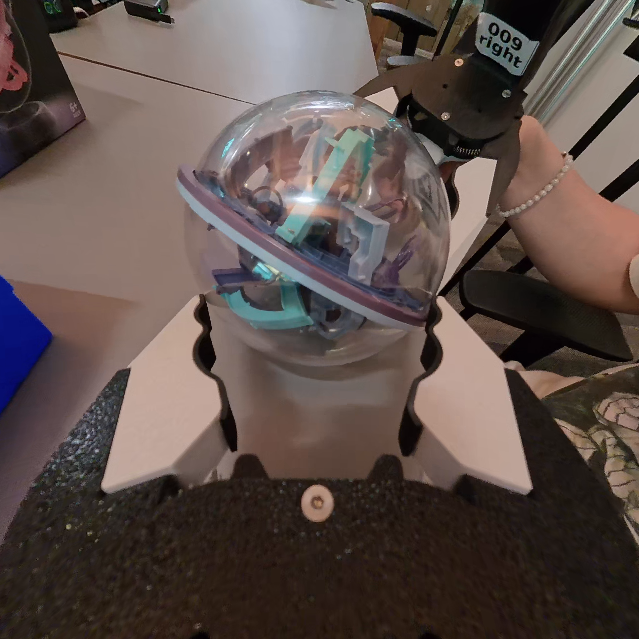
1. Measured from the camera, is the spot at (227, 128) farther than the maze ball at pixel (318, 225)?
Yes
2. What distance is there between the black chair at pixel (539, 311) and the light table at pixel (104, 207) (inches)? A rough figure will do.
Approximately 21 in
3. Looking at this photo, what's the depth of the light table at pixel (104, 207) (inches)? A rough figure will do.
Approximately 10 in
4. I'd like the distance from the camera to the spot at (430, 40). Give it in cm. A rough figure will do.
Approximately 357 cm
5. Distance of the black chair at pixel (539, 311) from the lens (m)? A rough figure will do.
Approximately 0.36 m
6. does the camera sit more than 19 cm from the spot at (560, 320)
Yes
